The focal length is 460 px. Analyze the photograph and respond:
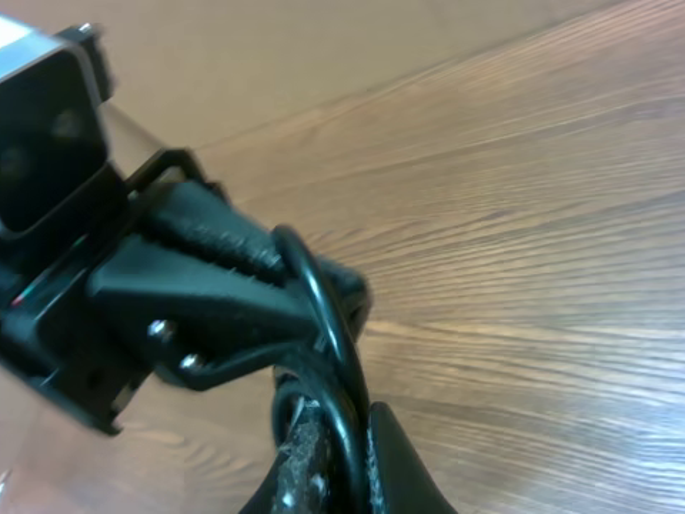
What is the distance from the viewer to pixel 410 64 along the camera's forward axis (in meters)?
0.647

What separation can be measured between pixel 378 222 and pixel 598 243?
249 millimetres

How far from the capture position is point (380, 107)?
666 millimetres

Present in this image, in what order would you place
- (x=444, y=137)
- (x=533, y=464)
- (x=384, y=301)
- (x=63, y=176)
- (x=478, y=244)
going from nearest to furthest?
1. (x=63, y=176)
2. (x=533, y=464)
3. (x=478, y=244)
4. (x=384, y=301)
5. (x=444, y=137)

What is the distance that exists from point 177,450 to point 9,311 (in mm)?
511

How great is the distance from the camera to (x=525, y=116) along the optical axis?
0.493 metres

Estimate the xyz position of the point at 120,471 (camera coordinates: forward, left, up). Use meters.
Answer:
(0.636, 0.299, -0.291)

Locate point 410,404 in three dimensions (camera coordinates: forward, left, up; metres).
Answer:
(0.419, -0.062, -0.135)

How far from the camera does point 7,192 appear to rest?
0.402 feet

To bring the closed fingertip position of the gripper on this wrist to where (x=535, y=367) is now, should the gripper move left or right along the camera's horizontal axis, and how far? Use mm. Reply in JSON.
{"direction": "right", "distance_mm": 152}

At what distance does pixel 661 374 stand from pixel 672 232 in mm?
114

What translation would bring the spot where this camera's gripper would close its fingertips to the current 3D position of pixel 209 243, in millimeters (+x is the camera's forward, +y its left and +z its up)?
(61, 48, 39)

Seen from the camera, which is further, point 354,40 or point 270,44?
point 270,44

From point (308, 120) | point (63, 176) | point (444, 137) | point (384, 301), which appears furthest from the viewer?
point (308, 120)

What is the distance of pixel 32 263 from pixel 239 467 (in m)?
0.422

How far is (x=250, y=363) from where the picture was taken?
0.161 metres

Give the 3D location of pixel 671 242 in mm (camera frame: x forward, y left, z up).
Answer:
(345, -255, 12)

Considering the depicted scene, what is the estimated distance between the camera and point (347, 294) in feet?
0.469

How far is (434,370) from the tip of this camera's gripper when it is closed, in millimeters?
342

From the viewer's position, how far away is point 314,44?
66.3 cm

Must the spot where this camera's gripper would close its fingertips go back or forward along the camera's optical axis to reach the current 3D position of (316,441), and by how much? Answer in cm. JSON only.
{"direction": "back", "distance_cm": 2.1}

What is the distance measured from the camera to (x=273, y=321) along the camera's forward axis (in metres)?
0.141

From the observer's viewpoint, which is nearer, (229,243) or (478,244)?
(229,243)

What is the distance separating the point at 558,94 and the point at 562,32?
9.7cm

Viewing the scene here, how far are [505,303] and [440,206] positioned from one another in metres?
0.146

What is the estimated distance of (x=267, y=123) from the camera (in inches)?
33.89

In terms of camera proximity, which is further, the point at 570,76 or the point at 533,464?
the point at 570,76
